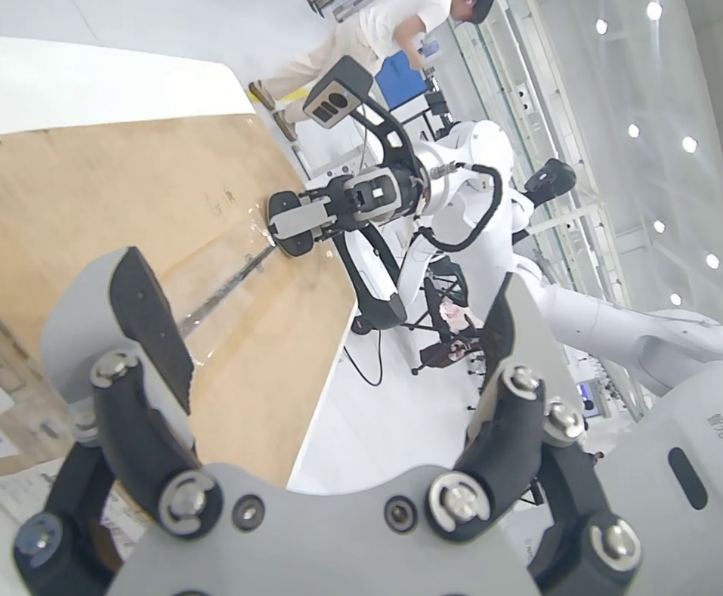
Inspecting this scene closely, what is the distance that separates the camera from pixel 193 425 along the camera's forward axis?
177 mm

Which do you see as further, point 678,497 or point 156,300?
point 678,497

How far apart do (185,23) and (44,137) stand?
7.413 feet

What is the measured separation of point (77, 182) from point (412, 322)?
3.138m

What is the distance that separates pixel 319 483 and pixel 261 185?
1593mm

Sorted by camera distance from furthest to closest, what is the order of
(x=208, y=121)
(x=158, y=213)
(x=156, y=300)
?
(x=208, y=121), (x=158, y=213), (x=156, y=300)

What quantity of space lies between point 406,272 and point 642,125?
566.3 centimetres

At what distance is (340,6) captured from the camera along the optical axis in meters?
5.021

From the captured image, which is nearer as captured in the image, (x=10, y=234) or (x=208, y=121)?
(x=10, y=234)

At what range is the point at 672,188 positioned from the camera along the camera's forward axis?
5.566 meters

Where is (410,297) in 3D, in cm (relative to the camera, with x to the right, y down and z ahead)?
(30.3, -0.9, 229.0)

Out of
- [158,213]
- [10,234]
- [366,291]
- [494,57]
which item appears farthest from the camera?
[494,57]

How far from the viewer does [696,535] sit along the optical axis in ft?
1.191

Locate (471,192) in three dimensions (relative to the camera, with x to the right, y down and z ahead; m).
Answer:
(0.121, -0.117, 0.400)

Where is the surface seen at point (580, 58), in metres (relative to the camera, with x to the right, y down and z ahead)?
(3.397, -3.678, 5.348)

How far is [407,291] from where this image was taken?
2.273 m

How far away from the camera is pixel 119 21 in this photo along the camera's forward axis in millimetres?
1261

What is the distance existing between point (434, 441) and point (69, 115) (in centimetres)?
322.4

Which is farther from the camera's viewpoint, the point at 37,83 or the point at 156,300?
the point at 37,83

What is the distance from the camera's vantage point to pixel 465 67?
541.2cm

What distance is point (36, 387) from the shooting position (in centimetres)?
12.7

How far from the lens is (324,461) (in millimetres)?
1706

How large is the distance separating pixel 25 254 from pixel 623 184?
7408 millimetres
